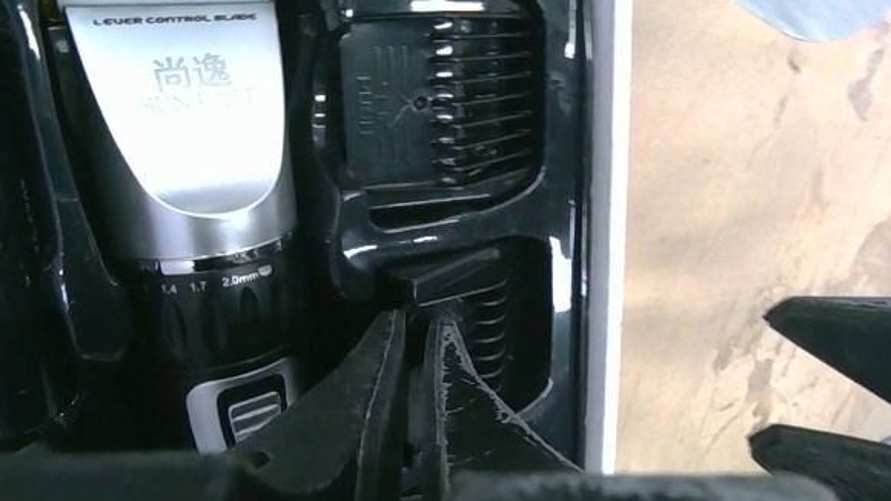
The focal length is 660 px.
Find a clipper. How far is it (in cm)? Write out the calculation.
Location: (163, 29)
Endpoints: (93, 201), (290, 179)
Apparent size = √((290 - 93)² + (201 - 179)²) = 198 px
True size ≈ 3.6 cm
Depth = focal length × true size / apparent size = 660 × 3.6 / 198 = 12.0 cm
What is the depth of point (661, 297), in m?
0.30
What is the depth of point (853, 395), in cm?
44.8
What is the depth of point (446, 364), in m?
0.11
